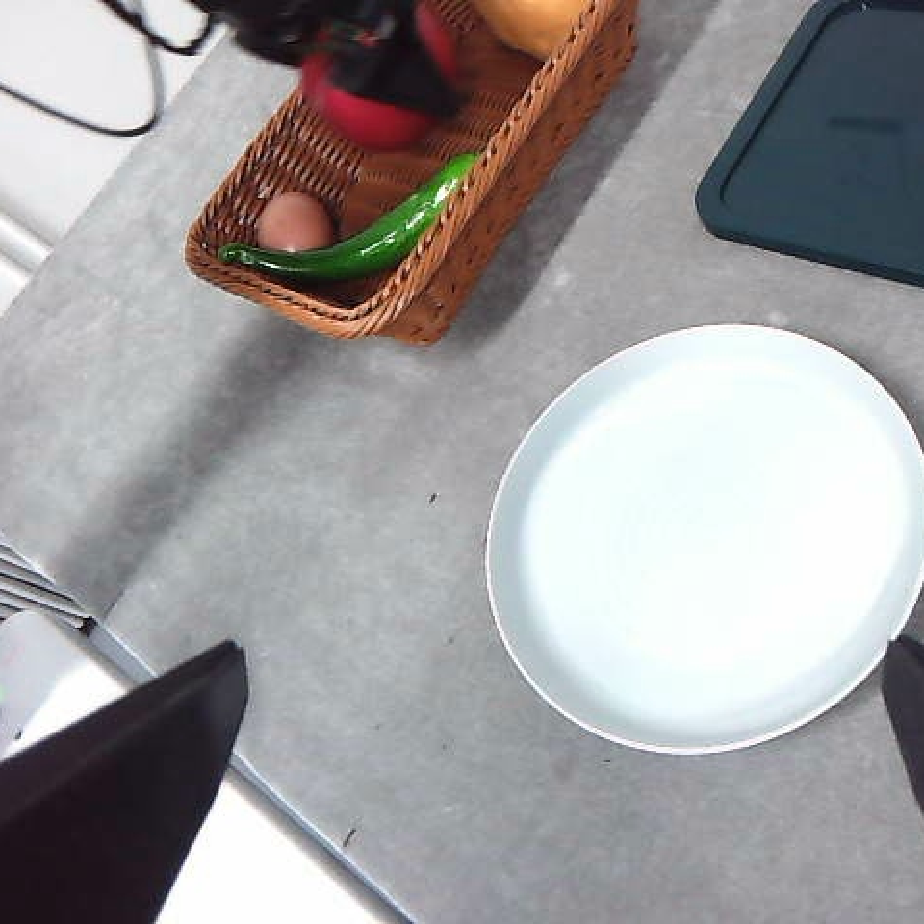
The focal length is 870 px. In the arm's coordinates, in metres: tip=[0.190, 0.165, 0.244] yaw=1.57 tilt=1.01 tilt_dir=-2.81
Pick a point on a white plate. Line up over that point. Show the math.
White plate: at (713, 530)
Spot straight below the gripper: (862, 868)
Gap right in the picture: about -0.036 m
Gap up in the picture: about 0.129 m
Picture right, in the arm's axes = (cos(yaw), sin(yaw)) = (cos(1.57), sin(1.57)) = (0.001, 1.000)
Picture up, in the arm's axes = (-sin(yaw), cos(yaw)) = (-1.000, 0.001)
Move = gap right * picture right + gap up * picture up = -0.036 * (0.001, 1.000) + 0.129 * (-1.000, 0.001) = (-0.129, -0.036) m
New position = tip + move = (0.190, 0.165) + (-0.129, -0.036) = (0.061, 0.129) m
Distance to move = sqrt((-0.129)^2 + (-0.036)^2) = 0.134 m
Lined up already (within 0.02 m)? 0.134 >= 0.02, so no
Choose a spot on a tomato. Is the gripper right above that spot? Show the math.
Tomato: at (372, 120)
Spot straight below the gripper: (862, 868)
Gap right in the picture: about -0.185 m
Gap up in the picture: about 0.378 m
Picture right, in the arm's axes = (cos(yaw), sin(yaw)) = (cos(1.57), sin(1.57)) = (0.001, 1.000)
Picture up, in the arm's axes = (-sin(yaw), cos(yaw)) = (-1.000, 0.001)
Move = gap right * picture right + gap up * picture up = -0.185 * (0.001, 1.000) + 0.378 * (-1.000, 0.001) = (-0.378, -0.185) m
New position = tip + move = (0.190, 0.165) + (-0.378, -0.185) = (-0.188, -0.020) m
Distance to move = sqrt((-0.378)^2 + (-0.185)^2) = 0.421 m
Lined up (within 0.02 m)? 0.421 >= 0.02, so no
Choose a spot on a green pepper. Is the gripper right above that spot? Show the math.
Green pepper: at (366, 239)
Spot straight below the gripper: (862, 868)
Gap right in the picture: about -0.210 m
Gap up in the picture: about 0.330 m
Picture right, in the arm's axes = (cos(yaw), sin(yaw)) = (cos(1.57), sin(1.57)) = (0.001, 1.000)
Picture up, in the arm's axes = (-sin(yaw), cos(yaw)) = (-1.000, 0.001)
Move = gap right * picture right + gap up * picture up = -0.210 * (0.001, 1.000) + 0.330 * (-1.000, 0.001) = (-0.330, -0.210) m
New position = tip + move = (0.190, 0.165) + (-0.330, -0.210) = (-0.140, -0.045) m
Distance to move = sqrt((-0.330)^2 + (-0.210)^2) = 0.391 m
Lined up (within 0.02 m)? 0.391 >= 0.02, so no
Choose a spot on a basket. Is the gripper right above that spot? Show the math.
Basket: at (416, 289)
Spot straight below the gripper: (862, 868)
Gap right in the picture: about -0.156 m
Gap up in the picture: about 0.258 m
Picture right, in the arm's axes = (cos(yaw), sin(yaw)) = (cos(1.57), sin(1.57)) = (0.001, 1.000)
Picture up, in the arm's axes = (-sin(yaw), cos(yaw)) = (-1.000, 0.001)
Move = gap right * picture right + gap up * picture up = -0.156 * (0.001, 1.000) + 0.258 * (-1.000, 0.001) = (-0.258, -0.156) m
New position = tip + move = (0.190, 0.165) + (-0.258, -0.156) = (-0.068, 0.009) m
Distance to move = sqrt((-0.258)^2 + (-0.156)^2) = 0.301 m
Lined up (within 0.02 m)? 0.301 >= 0.02, so no
